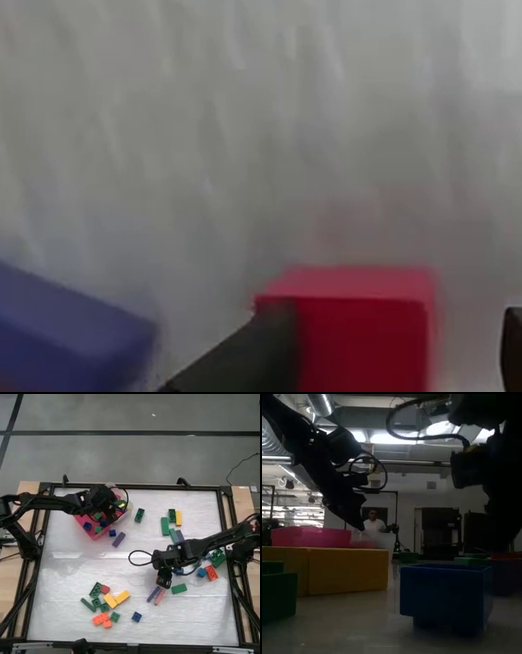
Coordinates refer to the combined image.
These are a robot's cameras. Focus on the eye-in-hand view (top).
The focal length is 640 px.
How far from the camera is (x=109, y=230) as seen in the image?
15.4 centimetres

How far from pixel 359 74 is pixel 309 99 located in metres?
0.012

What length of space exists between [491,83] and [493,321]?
49 millimetres

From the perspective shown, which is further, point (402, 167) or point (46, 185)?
point (46, 185)

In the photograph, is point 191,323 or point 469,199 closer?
point 469,199

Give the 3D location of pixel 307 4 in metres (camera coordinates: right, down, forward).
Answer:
(0.010, -0.040, 0.136)

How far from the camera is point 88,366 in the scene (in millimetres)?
130

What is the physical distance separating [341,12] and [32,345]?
0.091 meters

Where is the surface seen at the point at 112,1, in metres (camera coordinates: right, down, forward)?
(-0.032, -0.043, 0.150)

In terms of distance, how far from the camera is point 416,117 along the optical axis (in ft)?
0.428

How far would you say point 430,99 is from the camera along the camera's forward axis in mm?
129

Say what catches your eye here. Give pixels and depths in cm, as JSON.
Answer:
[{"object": "small red block", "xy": [351, 365], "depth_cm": 10.2}]

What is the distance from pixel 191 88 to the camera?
145 millimetres

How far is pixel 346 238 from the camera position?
0.136m

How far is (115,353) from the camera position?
5.23 inches

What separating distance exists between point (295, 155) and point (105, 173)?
45mm

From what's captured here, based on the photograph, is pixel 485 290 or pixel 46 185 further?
pixel 46 185

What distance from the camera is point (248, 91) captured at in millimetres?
141
